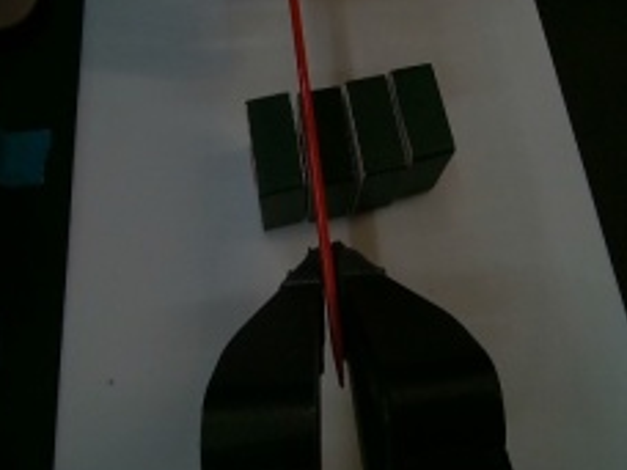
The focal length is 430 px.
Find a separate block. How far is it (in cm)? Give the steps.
Pixel: (372, 114)
Edges: (354, 145), (401, 140)
Apparent span = √((401 - 354)² + (145 - 140)²) = 47 px
Real span ≈ 1.9 cm
Distance = focal length × real span / apparent span = 430 × 1.9 / 47 = 17.4 cm
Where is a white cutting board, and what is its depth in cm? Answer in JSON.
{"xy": [185, 23], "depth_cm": 23.8}
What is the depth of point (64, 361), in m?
0.18
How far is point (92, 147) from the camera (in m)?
0.21
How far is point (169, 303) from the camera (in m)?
0.19
